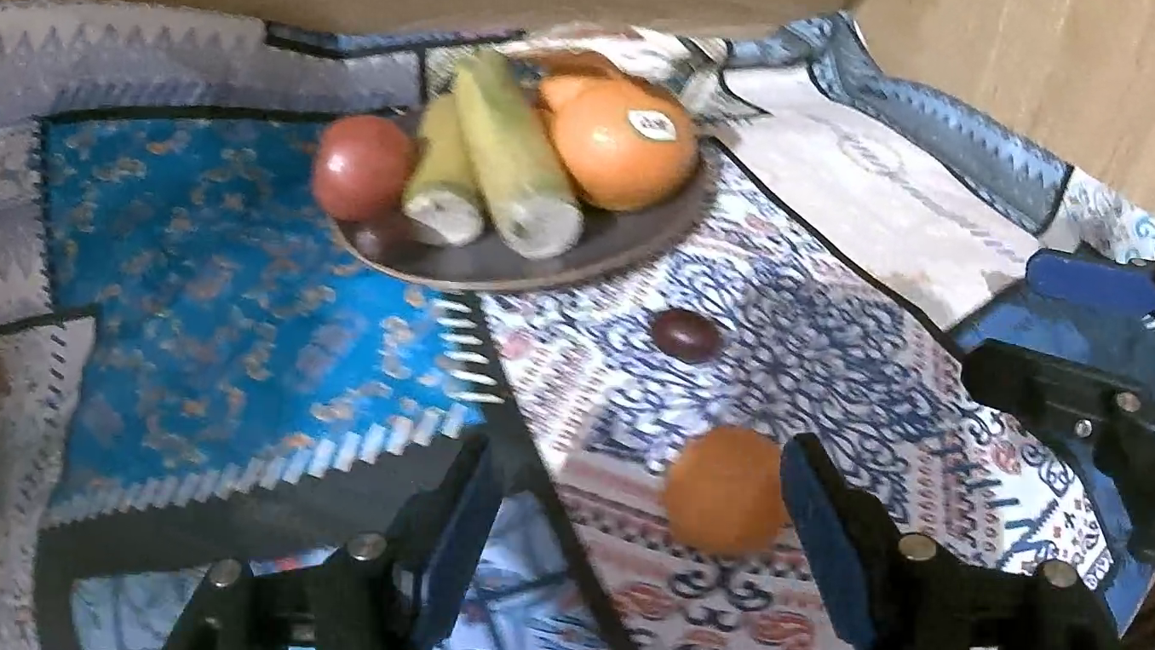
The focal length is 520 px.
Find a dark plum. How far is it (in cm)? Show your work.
Position in the image: (686, 335)
Endpoints: (652, 321), (721, 350)
Span in pixels = √((721 - 652)² + (350 - 321)²) = 75 px
Real span ≈ 2.8 cm
Depth = focal length × real span / span in pixels = 520 × 2.8 / 75 = 19.4 cm
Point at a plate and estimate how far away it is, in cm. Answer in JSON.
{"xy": [508, 262], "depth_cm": 21.6}
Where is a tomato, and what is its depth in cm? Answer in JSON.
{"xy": [360, 166], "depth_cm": 19.3}
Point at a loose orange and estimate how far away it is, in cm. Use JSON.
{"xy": [722, 490], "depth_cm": 12.8}
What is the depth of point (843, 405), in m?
0.180
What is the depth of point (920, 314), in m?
0.213
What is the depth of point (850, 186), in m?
0.300
